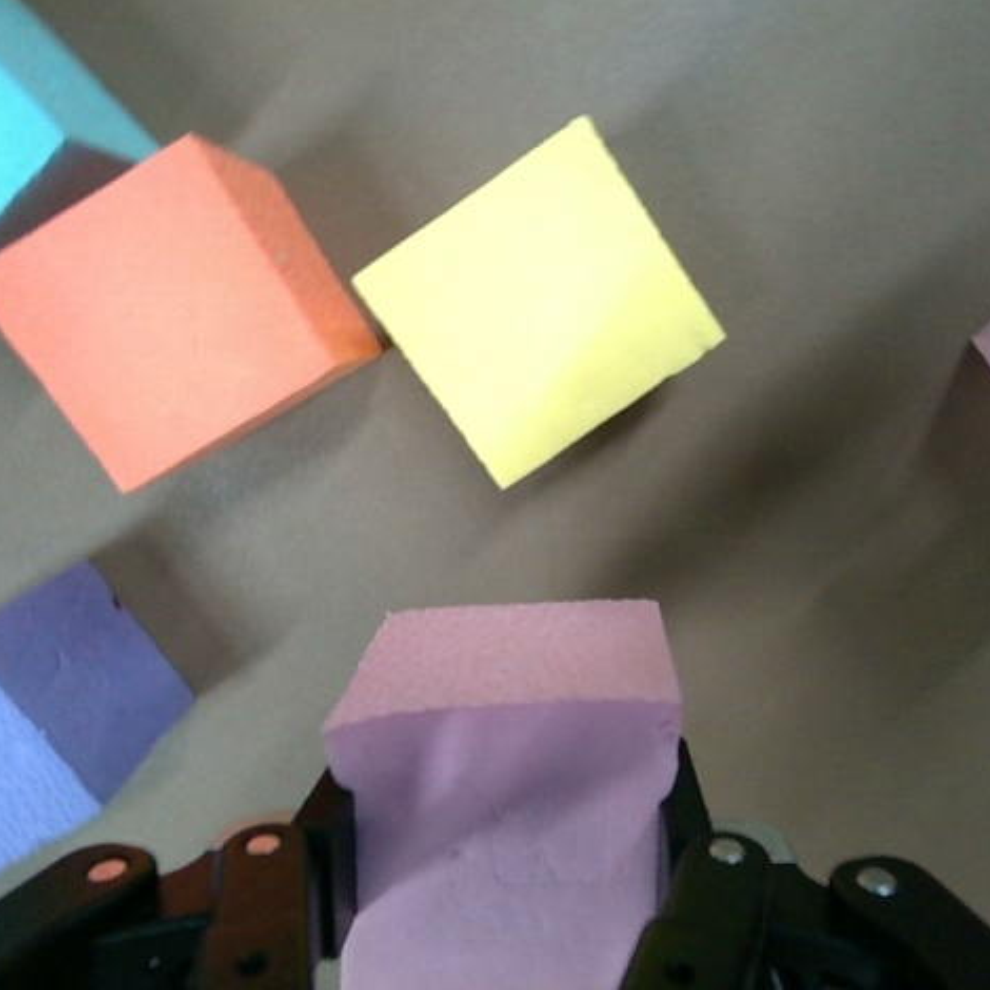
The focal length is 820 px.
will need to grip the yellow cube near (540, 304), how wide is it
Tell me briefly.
roughly 6.2 centimeters
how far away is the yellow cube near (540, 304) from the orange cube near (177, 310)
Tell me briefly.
8.2 centimeters or so.
